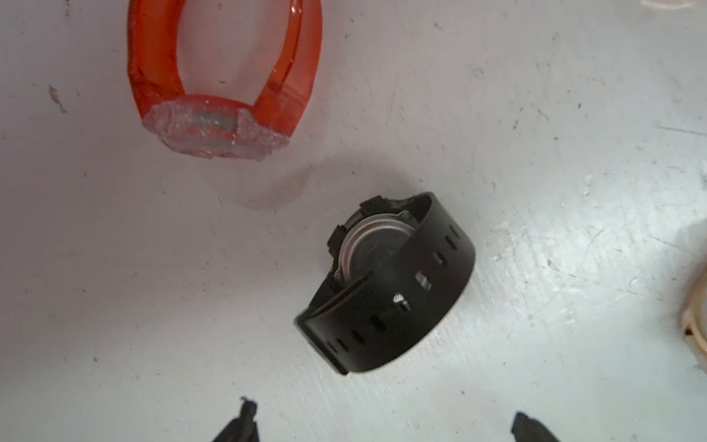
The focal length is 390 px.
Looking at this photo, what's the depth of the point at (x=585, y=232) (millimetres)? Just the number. 140
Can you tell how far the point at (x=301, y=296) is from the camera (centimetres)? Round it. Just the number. 17
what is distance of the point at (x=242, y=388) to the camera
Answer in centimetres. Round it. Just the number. 18
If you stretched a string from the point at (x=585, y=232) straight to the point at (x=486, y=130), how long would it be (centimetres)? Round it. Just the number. 5
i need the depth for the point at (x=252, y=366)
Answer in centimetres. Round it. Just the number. 18
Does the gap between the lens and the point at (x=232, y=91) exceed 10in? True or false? false
